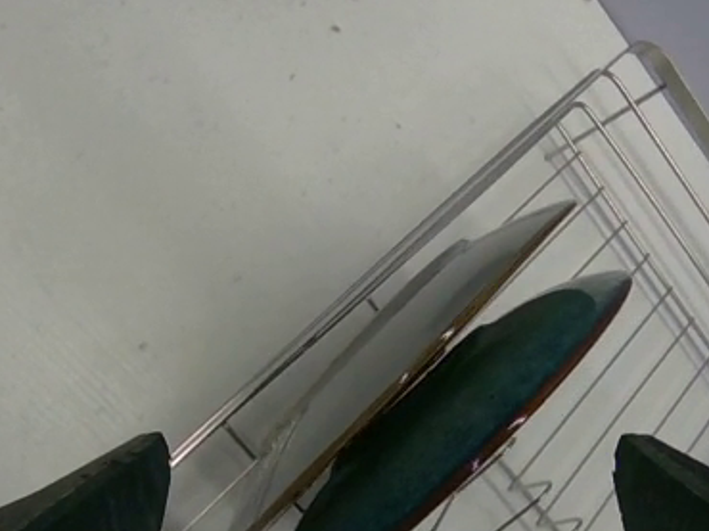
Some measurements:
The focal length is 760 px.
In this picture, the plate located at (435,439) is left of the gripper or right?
Right
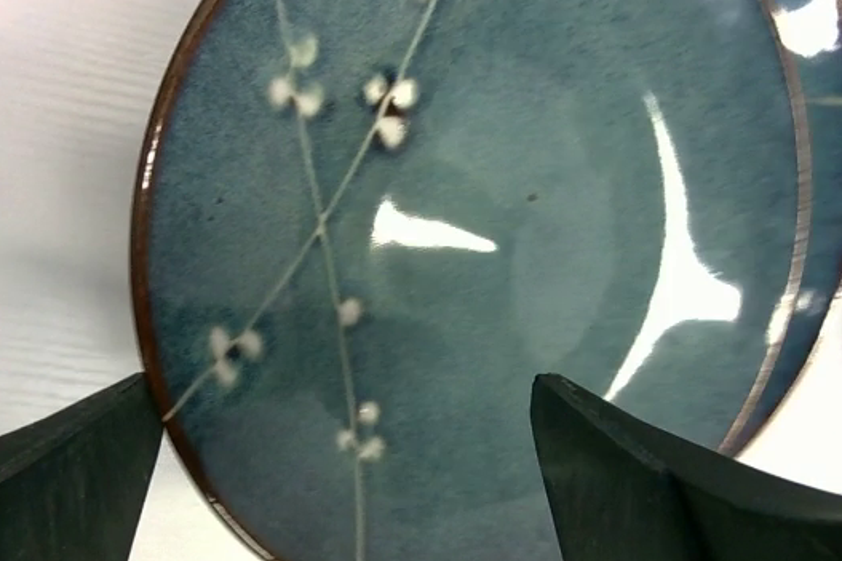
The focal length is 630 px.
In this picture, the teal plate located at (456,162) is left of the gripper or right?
Right
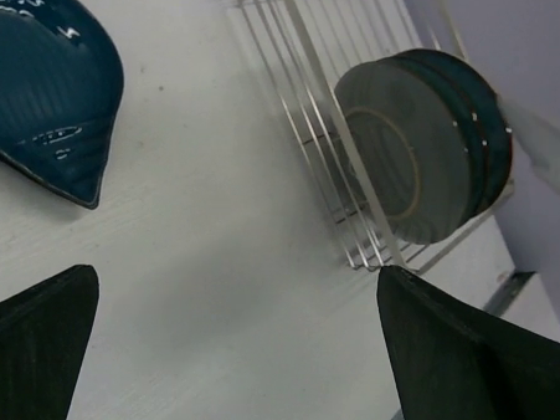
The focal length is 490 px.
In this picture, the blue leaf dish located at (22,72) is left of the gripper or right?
Left
